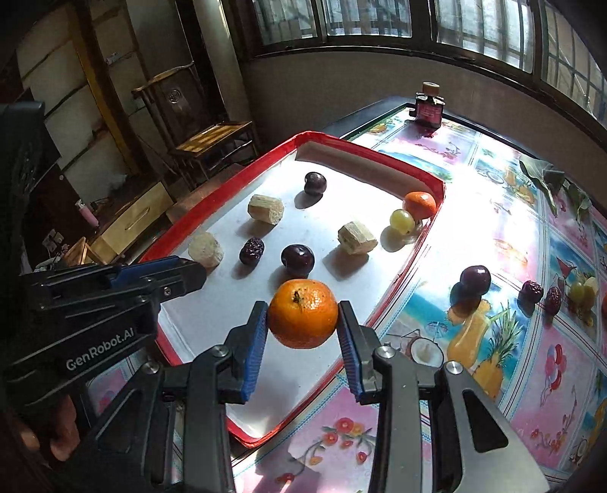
The distance between the lens and point <180, 113> is 115.5 centimeters.
The range from the camera to point <140, 112> is 119.6 centimeters.
The 3D distance between point <150, 212> and point <180, 113> comes to 70.8 centimeters.
Point <153, 146> is at a depth of 145.1 centimeters.
Going straight from point <140, 112> to point <153, 146> covers 31.8 centimeters.
